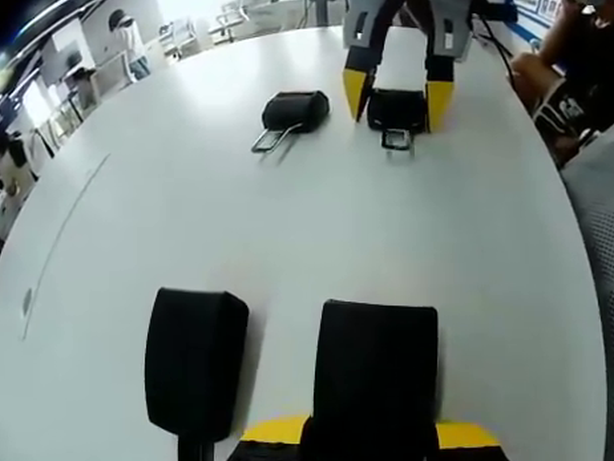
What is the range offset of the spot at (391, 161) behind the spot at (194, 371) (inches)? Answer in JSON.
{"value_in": 3.5}
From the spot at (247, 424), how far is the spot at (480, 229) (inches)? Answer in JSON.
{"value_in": 7.2}
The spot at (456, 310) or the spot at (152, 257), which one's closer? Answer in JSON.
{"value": "spot at (456, 310)"}
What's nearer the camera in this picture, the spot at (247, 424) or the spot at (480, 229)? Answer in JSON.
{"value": "spot at (247, 424)"}
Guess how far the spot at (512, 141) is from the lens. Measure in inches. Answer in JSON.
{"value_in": 8.2}
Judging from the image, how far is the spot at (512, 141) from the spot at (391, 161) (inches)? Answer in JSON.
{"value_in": 5.1}
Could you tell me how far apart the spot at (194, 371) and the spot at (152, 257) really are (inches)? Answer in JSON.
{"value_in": 4.6}
